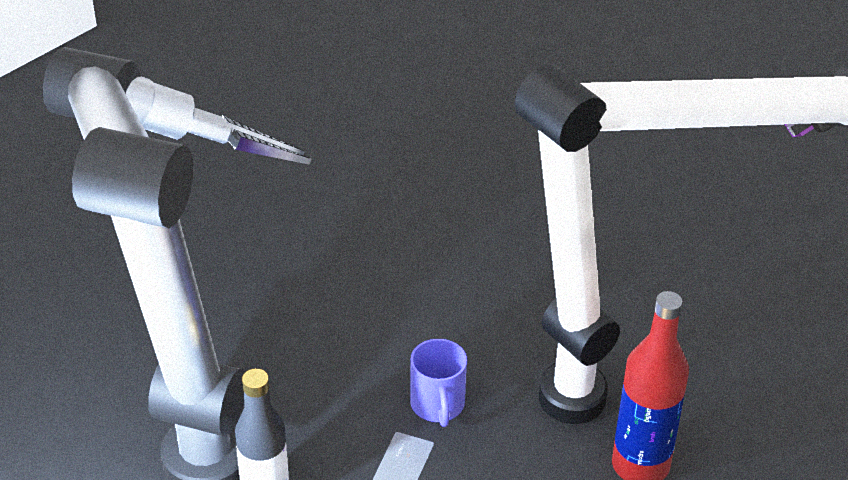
The distance from the camera to point 775,25 is 9 ft.
Relative to the camera, the mug at 438,392 sits at a depth of 7 ft.
The camera sees the bottle at 652,398 at a depth of 6 ft.
Along the camera's viewing axis, point 238,442 is 6 ft out.
Point 575,132 is at a depth of 5 ft.
From the viewpoint of this photo, point 621,289 is 7 ft away.
The distance from the camera to point 741,408 is 7 ft.
